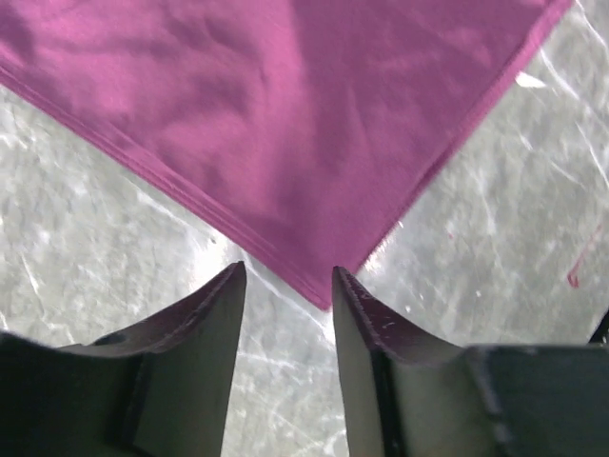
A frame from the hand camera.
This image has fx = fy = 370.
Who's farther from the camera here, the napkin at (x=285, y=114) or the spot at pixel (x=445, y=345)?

napkin at (x=285, y=114)

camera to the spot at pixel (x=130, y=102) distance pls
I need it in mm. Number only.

208

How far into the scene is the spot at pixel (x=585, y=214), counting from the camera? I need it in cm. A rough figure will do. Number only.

22

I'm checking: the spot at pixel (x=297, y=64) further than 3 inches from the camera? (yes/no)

yes

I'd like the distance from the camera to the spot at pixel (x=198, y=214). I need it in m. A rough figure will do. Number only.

0.22

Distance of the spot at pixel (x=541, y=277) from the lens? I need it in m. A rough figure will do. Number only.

0.23

